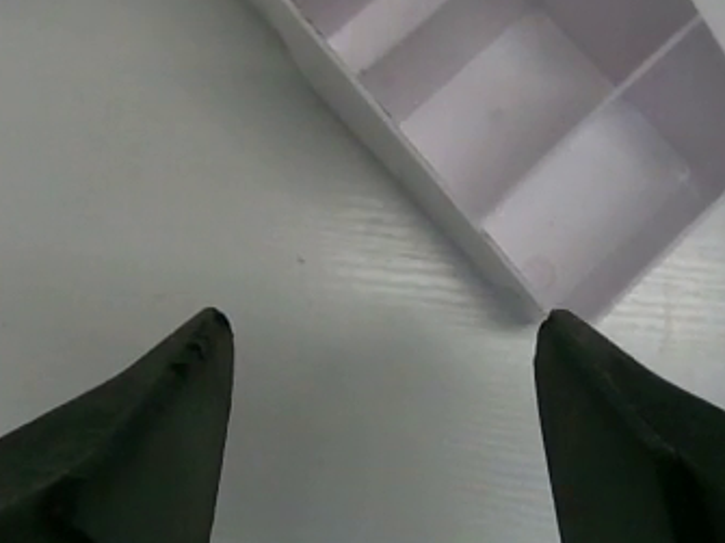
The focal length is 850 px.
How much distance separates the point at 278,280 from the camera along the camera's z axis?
1.094 feet

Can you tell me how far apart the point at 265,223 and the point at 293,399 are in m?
0.068

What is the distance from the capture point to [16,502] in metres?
0.072

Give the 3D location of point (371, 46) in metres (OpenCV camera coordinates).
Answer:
(0.003, -0.089, 0.331)

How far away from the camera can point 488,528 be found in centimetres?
32.7

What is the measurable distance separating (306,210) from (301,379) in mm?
65

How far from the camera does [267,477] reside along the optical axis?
0.331 metres

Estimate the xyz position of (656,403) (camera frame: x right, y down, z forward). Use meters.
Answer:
(0.034, 0.015, 0.098)

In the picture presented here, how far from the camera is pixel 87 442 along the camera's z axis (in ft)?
0.297

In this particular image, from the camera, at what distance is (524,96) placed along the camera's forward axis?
330 mm

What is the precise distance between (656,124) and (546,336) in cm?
21.4

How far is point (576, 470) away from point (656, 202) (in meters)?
0.232

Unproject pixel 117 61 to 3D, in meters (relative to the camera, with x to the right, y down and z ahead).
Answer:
(-0.098, -0.085, 0.339)

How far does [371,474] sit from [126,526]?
0.802 ft

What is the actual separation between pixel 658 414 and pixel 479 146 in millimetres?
244

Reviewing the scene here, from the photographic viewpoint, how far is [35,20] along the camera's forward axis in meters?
0.341

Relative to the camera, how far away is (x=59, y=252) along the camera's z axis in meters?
0.337

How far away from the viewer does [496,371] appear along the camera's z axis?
0.329 meters
